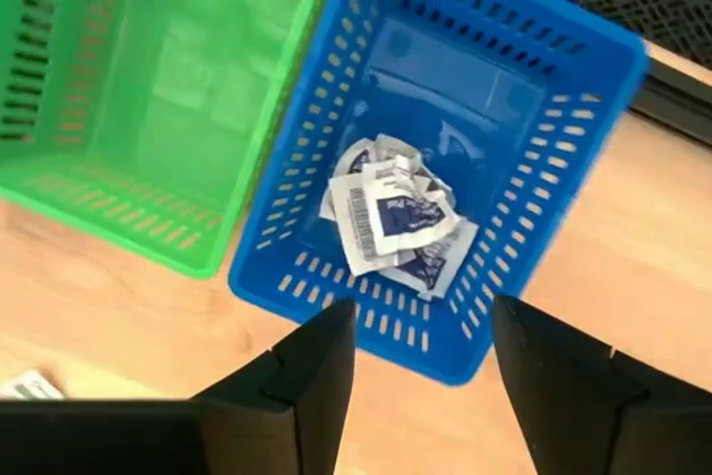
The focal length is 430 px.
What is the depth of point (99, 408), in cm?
3.5
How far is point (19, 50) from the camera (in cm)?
17.1
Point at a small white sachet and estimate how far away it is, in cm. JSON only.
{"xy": [427, 272], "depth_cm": 22.5}
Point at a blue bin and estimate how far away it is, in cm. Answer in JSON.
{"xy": [499, 81], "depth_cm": 20.3}
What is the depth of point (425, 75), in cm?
20.4
